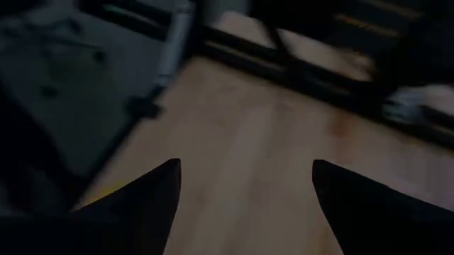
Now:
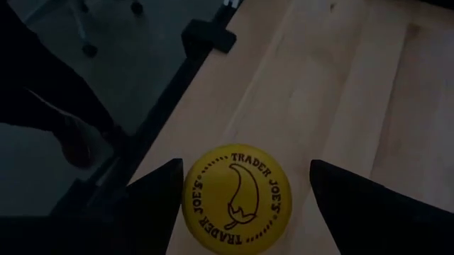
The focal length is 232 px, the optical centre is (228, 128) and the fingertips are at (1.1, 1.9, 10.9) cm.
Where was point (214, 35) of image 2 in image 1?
[146, 106]
